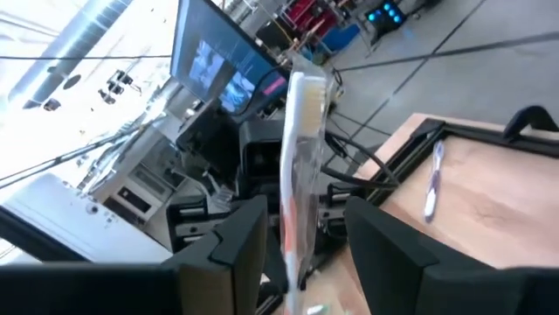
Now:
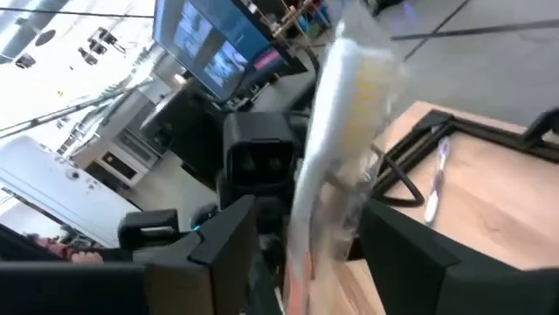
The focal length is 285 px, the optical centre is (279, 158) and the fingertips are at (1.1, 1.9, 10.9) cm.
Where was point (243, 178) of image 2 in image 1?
[255, 171]
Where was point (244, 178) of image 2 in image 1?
[256, 171]
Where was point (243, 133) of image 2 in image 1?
[253, 135]
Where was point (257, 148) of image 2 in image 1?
[265, 146]
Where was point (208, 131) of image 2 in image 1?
[227, 140]
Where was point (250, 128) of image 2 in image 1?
[259, 131]
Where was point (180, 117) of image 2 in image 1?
[207, 127]
